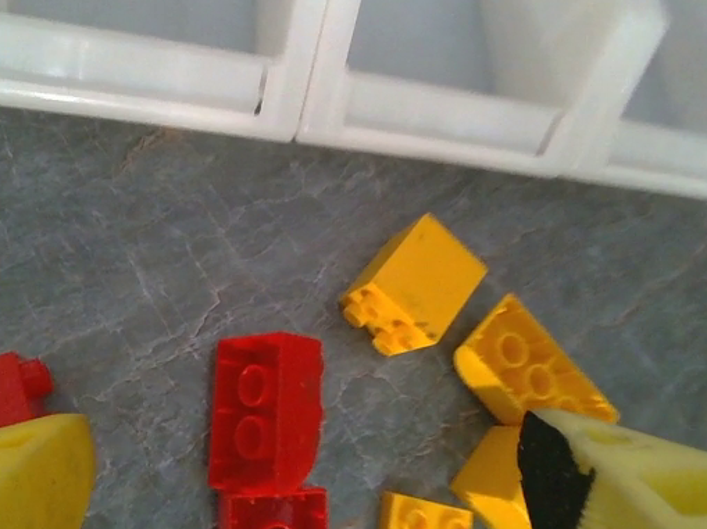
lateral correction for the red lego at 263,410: Left.
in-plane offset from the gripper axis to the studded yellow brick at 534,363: 0.091 metres right; 0.064 metres down.
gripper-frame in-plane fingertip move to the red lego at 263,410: 0.012 metres left; 0.052 metres down.
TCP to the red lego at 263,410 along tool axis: 0.062 metres.
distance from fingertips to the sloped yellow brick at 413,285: 0.110 metres.
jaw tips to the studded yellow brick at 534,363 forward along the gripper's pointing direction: 0.102 metres.
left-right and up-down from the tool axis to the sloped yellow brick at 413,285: 0.039 metres right; 0.028 metres down.
